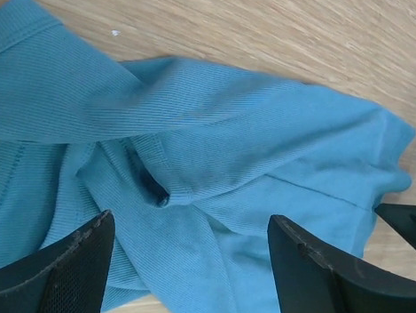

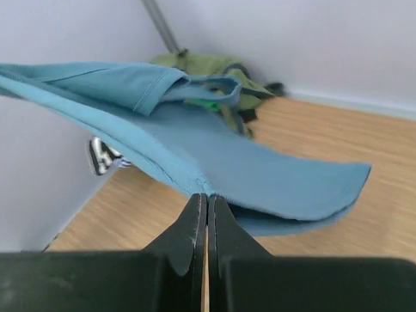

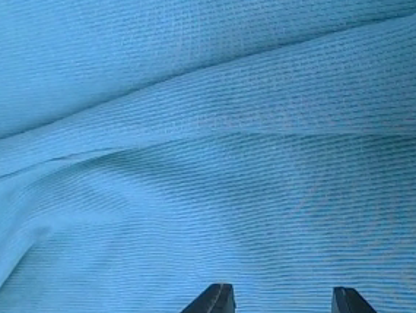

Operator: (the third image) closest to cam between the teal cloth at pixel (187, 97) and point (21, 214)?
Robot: It's the teal cloth at pixel (187, 97).
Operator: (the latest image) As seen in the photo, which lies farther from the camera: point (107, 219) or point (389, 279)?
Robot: The farther one is point (107, 219).
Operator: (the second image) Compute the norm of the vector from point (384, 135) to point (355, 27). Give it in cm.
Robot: approx 23.1 cm
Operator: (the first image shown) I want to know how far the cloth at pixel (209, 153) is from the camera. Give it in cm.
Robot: 26.7 cm from the camera.
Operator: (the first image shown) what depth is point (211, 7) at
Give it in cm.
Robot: Estimated at 25.2 cm.
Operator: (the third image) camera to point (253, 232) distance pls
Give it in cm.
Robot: The depth is 20.3 cm.
